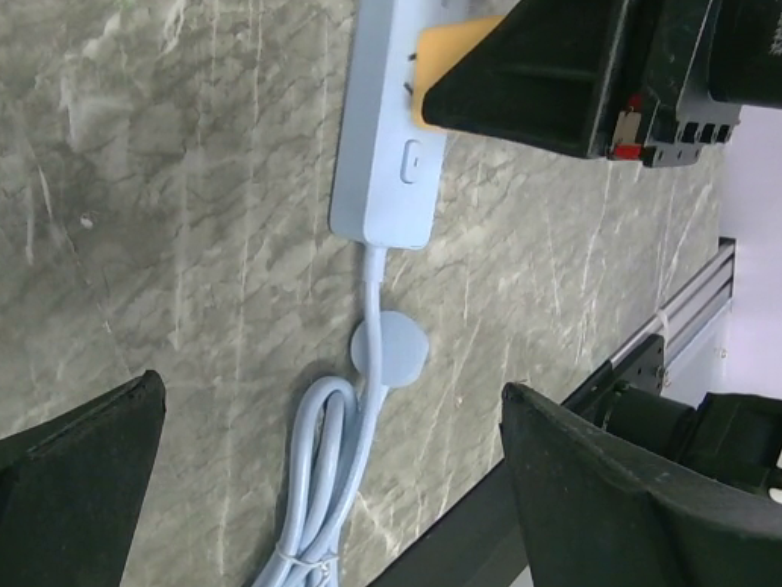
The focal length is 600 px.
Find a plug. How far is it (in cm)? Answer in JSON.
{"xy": [455, 46], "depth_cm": 23.1}
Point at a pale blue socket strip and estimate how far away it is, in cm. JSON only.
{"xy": [394, 122], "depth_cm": 25.2}
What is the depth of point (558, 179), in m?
0.391
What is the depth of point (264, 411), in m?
0.274
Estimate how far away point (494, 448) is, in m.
0.414
